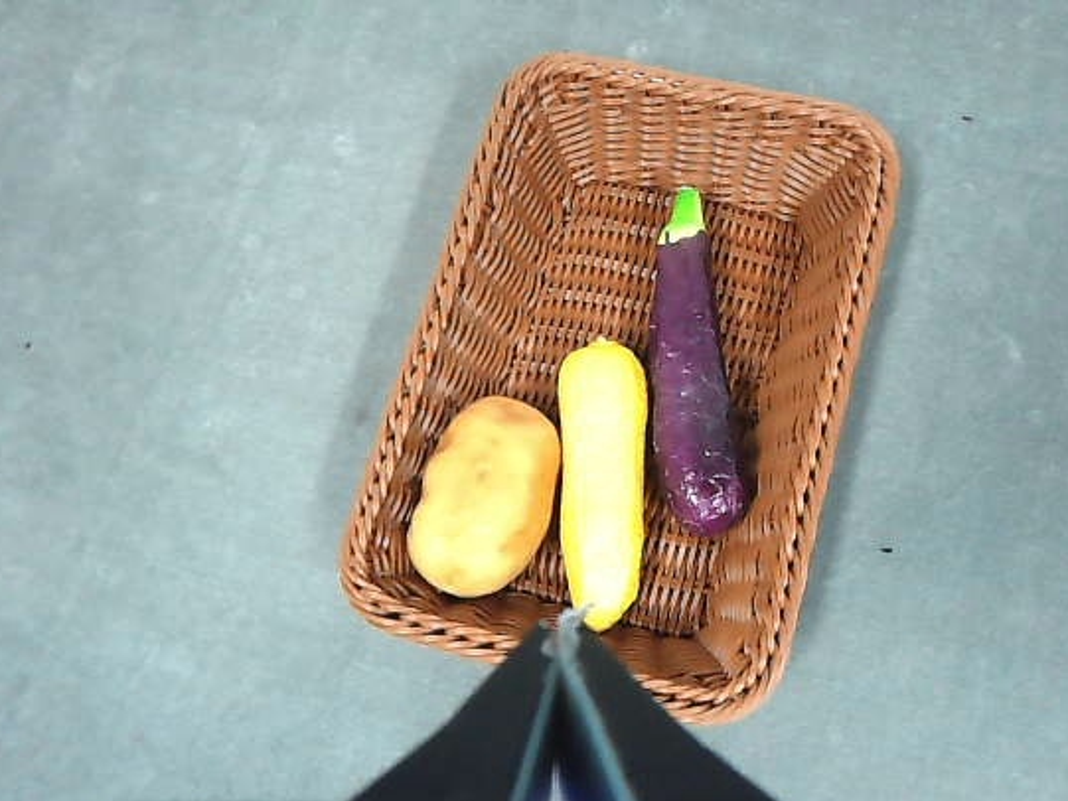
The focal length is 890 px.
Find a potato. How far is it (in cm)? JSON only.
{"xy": [482, 513], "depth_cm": 38.1}
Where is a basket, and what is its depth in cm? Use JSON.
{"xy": [591, 139], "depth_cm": 46.1}
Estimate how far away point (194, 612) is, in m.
0.45
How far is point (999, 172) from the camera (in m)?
0.48
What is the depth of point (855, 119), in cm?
41.9
